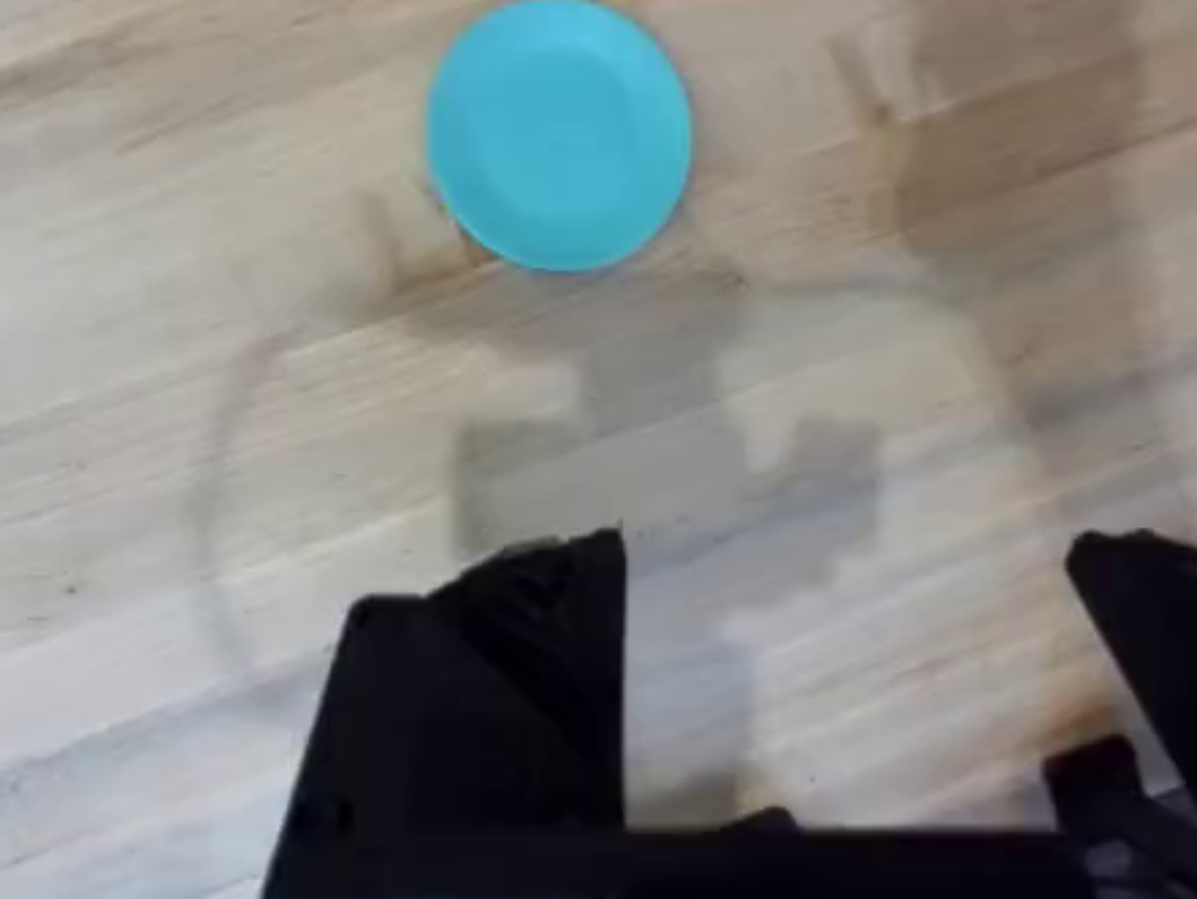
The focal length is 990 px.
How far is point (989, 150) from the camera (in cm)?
45.9
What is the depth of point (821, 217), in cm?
45.3
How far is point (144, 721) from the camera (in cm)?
44.2
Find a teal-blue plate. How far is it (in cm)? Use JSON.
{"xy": [559, 128], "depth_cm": 43.1}
